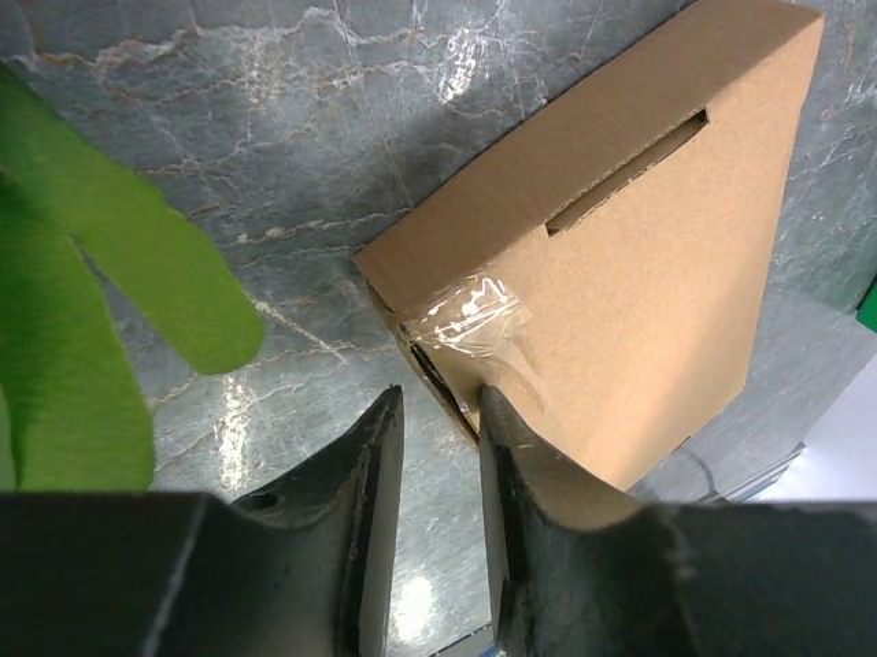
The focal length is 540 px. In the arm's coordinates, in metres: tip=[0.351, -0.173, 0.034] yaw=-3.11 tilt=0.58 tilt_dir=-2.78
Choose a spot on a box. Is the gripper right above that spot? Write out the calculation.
Box: at (583, 273)
Where the gripper would land: (438, 399)
Gap right in the image: about 0.040 m
Gap up in the image: about 0.033 m
Image right, in the arm's axes = (cos(yaw), sin(yaw)) = (cos(-3.11), sin(-3.11)) = (-1.000, -0.032)
Image up, in the arm's axes = (-sin(yaw), cos(yaw)) = (0.032, -1.000)
Move = gap right * image right + gap up * image up = 0.040 * (-1.000, -0.032) + 0.033 * (0.032, -1.000) = (-0.039, -0.034) m
Target = tip + move = (0.351, -0.173) + (-0.039, -0.034) = (0.312, -0.207) m
Length of the move = sqrt((-0.039)^2 + (-0.034)^2) = 0.052 m
Lined up (within 0.02 m)? 0.052 >= 0.02, so no
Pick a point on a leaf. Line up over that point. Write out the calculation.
Leaf: at (166, 266)
Where the gripper would land: (438, 399)
Gap right in the image: about -0.051 m
Gap up in the image: about 0.049 m
Image right, in the arm's axes = (cos(yaw), sin(yaw)) = (cos(-3.11), sin(-3.11)) = (-1.000, -0.032)
Image up, in the arm's axes = (-sin(yaw), cos(yaw)) = (0.032, -1.000)
Move = gap right * image right + gap up * image up = -0.051 * (-1.000, -0.032) + 0.049 * (0.032, -1.000) = (0.053, -0.047) m
Target = tip + move = (0.351, -0.173) + (0.053, -0.047) = (0.404, -0.220) m
Length of the move = sqrt(0.053^2 + (-0.047)^2) = 0.071 m
Lined up already (within 0.02 m)? 0.071 >= 0.02, so no
